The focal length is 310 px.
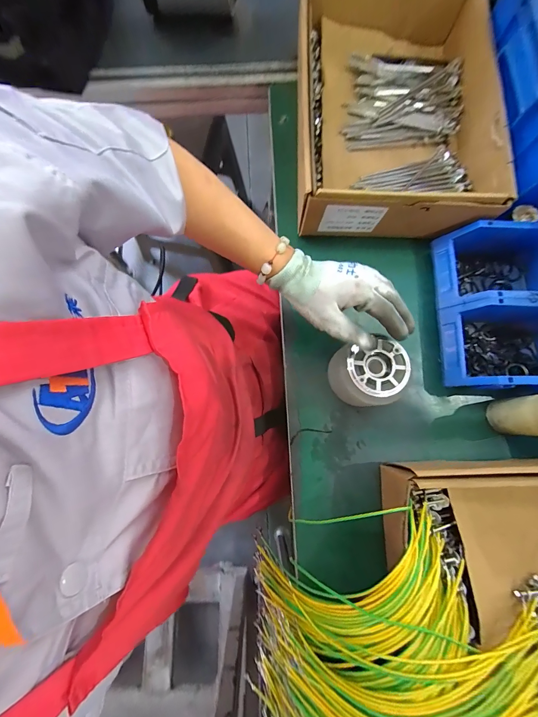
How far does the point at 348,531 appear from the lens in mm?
404

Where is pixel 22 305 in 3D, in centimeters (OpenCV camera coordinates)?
(-9.7, -2.1, 11.6)

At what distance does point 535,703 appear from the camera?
316mm

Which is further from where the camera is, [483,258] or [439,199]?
[483,258]

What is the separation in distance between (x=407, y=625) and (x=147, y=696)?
3.104ft

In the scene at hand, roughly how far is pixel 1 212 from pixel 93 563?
0.575ft

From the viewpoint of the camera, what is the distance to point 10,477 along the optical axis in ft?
0.399

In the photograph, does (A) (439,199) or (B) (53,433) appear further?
(A) (439,199)

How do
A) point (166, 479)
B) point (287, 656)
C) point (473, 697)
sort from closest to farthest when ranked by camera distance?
point (166, 479)
point (473, 697)
point (287, 656)

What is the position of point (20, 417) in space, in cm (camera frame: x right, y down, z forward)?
(-10.1, 2.4, 12.1)

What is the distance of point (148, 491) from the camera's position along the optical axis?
188mm

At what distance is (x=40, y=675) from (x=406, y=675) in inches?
12.31

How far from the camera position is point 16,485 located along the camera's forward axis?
0.123 meters

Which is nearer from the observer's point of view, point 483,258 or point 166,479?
point 166,479

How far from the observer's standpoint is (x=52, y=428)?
133 millimetres

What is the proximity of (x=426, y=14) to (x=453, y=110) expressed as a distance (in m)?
0.162

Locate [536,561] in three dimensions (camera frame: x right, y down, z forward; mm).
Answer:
(305, 233, 384)

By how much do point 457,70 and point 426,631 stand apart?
0.740m

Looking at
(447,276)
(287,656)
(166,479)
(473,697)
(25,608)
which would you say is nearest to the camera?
(25,608)

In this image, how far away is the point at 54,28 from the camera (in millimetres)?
491

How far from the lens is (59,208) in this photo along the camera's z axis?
12.6 centimetres

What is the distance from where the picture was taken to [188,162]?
0.938ft
